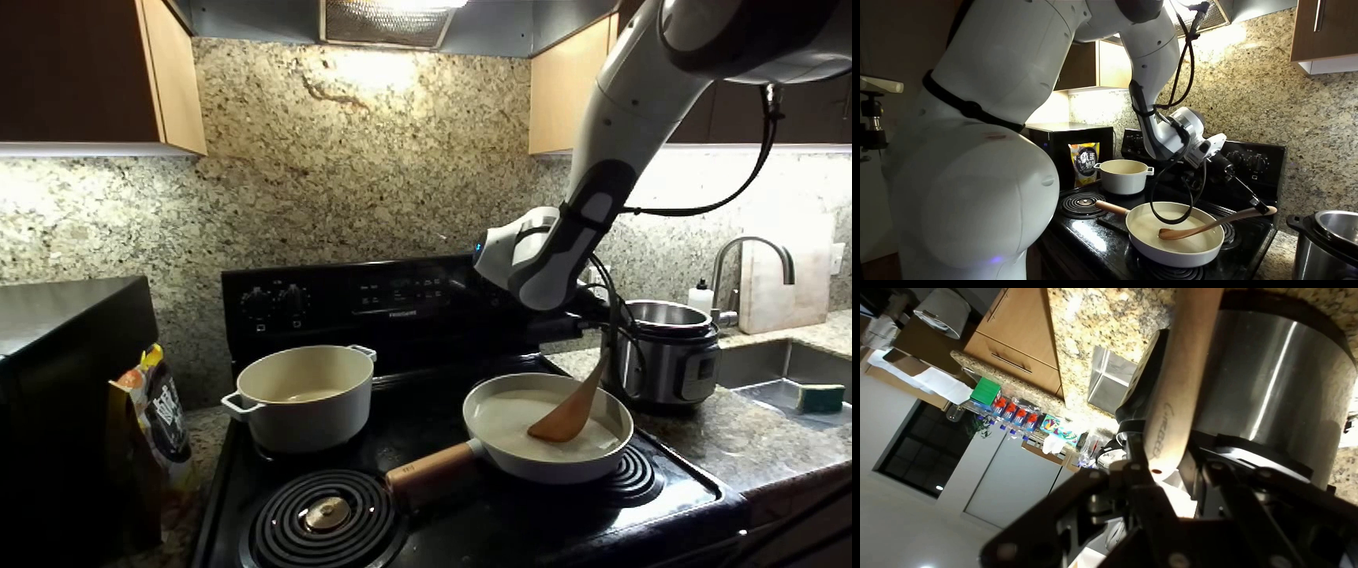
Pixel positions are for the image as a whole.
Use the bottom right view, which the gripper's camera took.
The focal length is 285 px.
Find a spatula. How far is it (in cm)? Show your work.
Pixel: (1181, 378)
Opposite edges: (1158, 376), (1200, 386)
Apparent size = sqrt((1200 - 1158)^2 + (386 - 376)^2) = 43 px
Real size ≈ 2.2 cm
Distance = focal length * real size / apparent size = 285 * 2.2 / 43 = 14.6 cm
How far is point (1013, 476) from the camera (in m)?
4.972
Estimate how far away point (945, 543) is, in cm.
448.8
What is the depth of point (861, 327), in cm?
323.9
